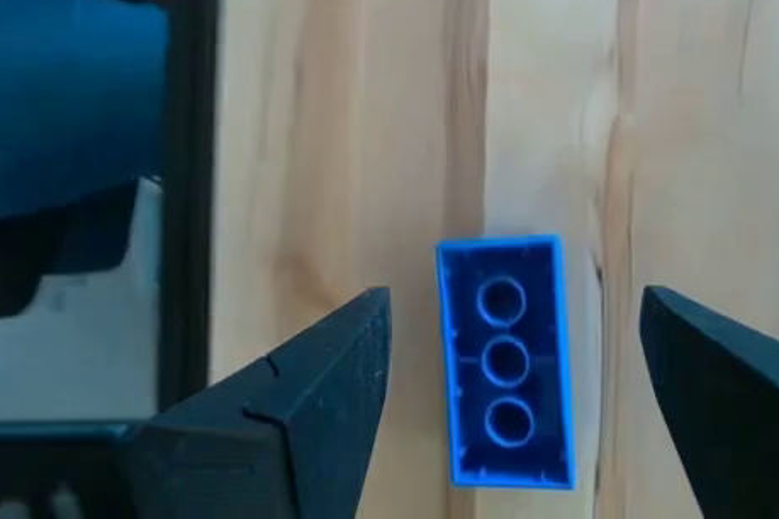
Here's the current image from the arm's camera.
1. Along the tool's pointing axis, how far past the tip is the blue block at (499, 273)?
Along where the gripper points, the separation between its tips and the blue block at (499, 273) is 28 millimeters.
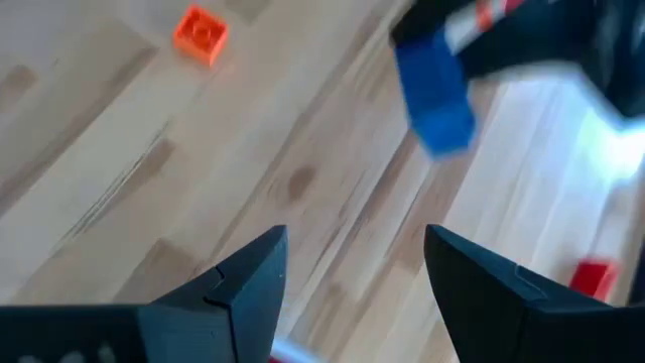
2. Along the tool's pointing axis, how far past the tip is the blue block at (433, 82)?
Along where the gripper points, the separation between its tips and the blue block at (433, 82) is 76 millimeters.
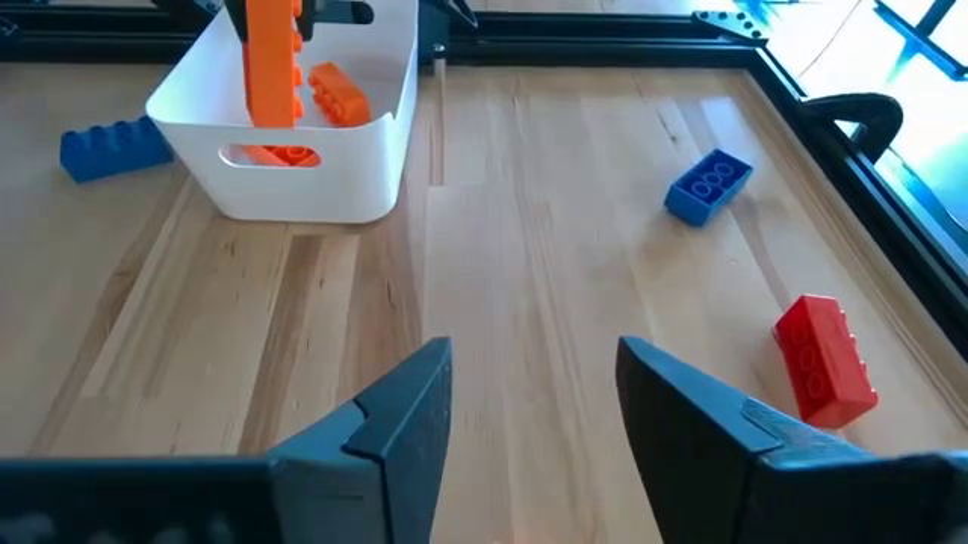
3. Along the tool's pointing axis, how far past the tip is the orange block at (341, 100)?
Along where the gripper points, the separation between its tips and the orange block at (341, 100) is 300 millimeters.
